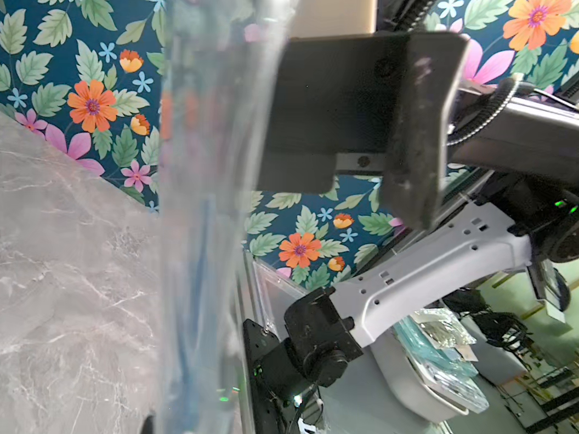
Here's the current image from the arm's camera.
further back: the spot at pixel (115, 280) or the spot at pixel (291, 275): The spot at pixel (291, 275).
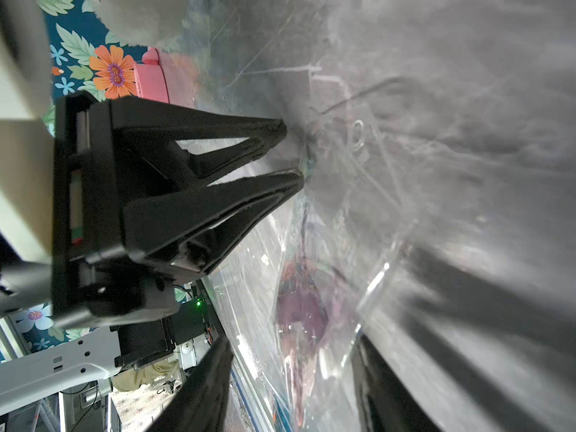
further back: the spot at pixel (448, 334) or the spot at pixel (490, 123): The spot at pixel (448, 334).
